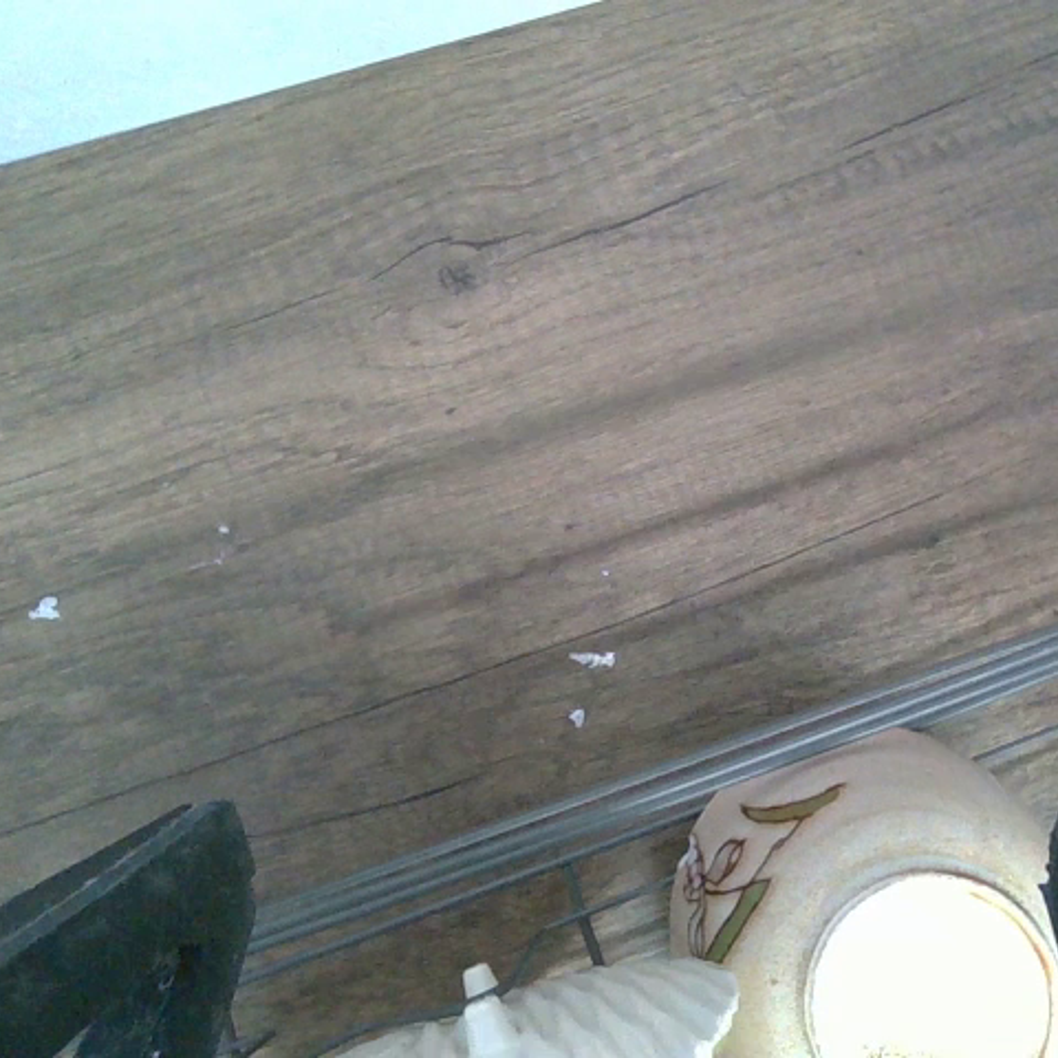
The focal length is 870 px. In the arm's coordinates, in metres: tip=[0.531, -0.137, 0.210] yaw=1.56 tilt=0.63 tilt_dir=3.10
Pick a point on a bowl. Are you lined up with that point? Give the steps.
Bowl: at (880, 902)
Where the gripper would land if it went straight down: (637, 756)
Error right in the image ≈ 0.055 m
Error up in the image ≈ -0.029 m
Image right, in the arm's axes = (cos(yaw), sin(yaw)) = (cos(1.56), sin(1.56)) = (0.011, 1.000)
Image up, in the arm's axes = (-sin(yaw), cos(yaw)) = (-1.000, 0.011)
Move = error right × image right + error up × image up = 0.055 × (0.011, 1.000) + (-0.029) × (-1.000, 0.011) = (0.030, 0.055) m
Goal = tip + move = (0.531, -0.137) + (0.030, 0.055) = (0.561, -0.082) m
Length of the move = √(0.030² + 0.055²) = 0.063 m
Lined up (within 0.02 m)? 0.063 ≥ 0.02, so no
